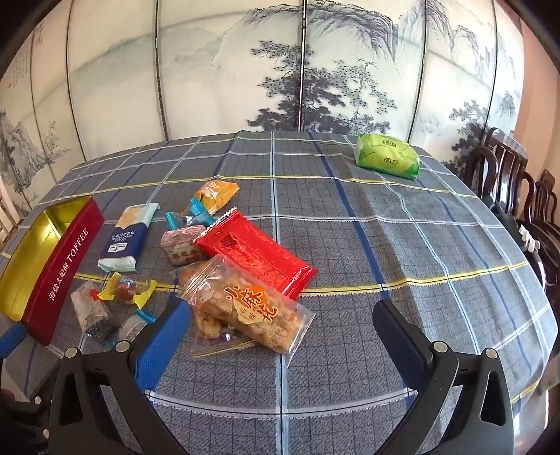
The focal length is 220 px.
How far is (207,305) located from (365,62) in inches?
32.66

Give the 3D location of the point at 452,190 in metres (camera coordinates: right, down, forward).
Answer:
(0.400, -0.108, 0.376)

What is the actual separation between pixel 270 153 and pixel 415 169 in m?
0.310

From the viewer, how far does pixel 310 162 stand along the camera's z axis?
1.335ft

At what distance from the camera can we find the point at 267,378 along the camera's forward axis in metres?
0.139

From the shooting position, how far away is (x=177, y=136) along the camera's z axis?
0.681 m

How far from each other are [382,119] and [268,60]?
0.478 metres

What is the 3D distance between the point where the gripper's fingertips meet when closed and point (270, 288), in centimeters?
4.1

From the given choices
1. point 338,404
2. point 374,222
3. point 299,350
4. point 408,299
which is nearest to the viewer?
point 338,404

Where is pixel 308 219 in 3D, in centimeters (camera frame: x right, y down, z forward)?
(3.5, -2.3, 27.7)

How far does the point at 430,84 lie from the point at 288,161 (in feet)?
2.587

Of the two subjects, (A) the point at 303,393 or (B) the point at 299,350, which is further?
(B) the point at 299,350

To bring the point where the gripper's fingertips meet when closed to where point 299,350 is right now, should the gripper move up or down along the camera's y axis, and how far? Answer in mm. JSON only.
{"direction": "down", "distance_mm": 55}

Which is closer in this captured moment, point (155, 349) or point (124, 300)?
point (155, 349)

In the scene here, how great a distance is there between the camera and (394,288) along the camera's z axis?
19.7cm

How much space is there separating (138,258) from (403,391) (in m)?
0.307

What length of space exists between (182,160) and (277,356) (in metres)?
0.434

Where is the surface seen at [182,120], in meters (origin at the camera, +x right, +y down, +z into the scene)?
(-0.357, -0.423, 0.642)

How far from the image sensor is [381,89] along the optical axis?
0.595 meters

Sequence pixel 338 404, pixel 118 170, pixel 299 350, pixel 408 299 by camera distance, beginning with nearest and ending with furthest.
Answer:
pixel 338 404
pixel 299 350
pixel 408 299
pixel 118 170

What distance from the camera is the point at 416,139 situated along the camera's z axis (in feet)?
2.447

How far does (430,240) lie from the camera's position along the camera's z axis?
253mm

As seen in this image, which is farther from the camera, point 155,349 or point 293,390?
point 293,390

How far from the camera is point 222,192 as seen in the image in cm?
27.5

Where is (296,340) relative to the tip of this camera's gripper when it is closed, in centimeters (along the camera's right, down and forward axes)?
(1.0, 4.1, 1.9)

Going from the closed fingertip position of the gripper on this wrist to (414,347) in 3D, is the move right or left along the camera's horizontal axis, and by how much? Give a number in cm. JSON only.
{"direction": "right", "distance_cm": 4.9}

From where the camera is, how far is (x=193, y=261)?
0.214 m
